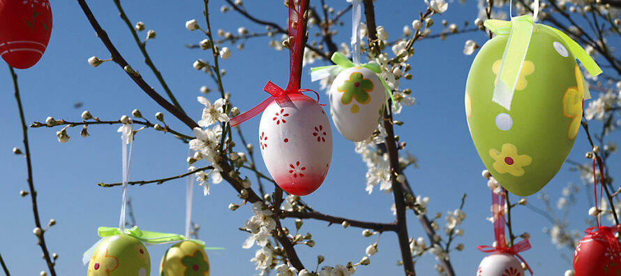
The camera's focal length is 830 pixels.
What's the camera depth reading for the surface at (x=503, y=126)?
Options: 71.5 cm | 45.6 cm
45.6 cm
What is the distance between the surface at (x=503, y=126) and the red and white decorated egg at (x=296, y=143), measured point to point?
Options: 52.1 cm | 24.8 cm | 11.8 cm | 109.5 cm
11.8 cm
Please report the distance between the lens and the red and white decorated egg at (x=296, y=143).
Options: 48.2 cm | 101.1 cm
48.2 cm
